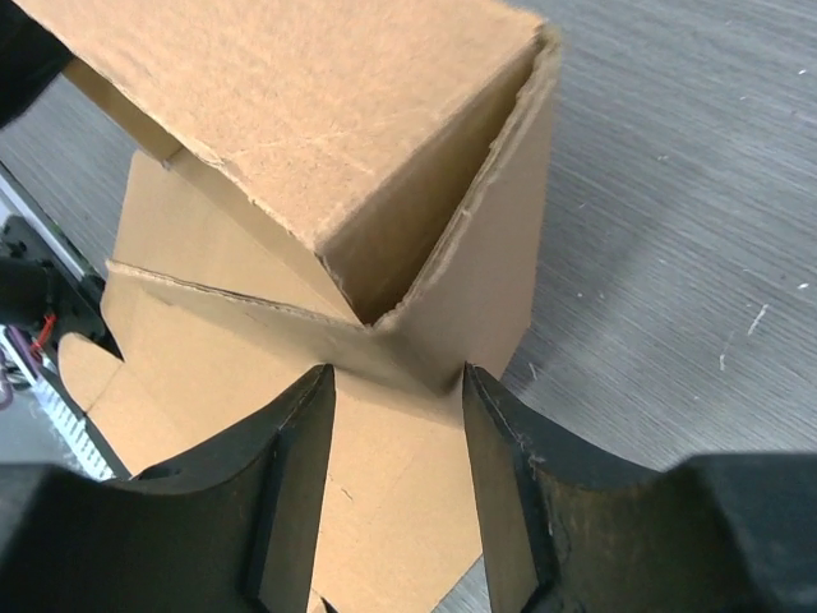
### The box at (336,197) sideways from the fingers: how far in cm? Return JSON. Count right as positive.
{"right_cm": -0.8}

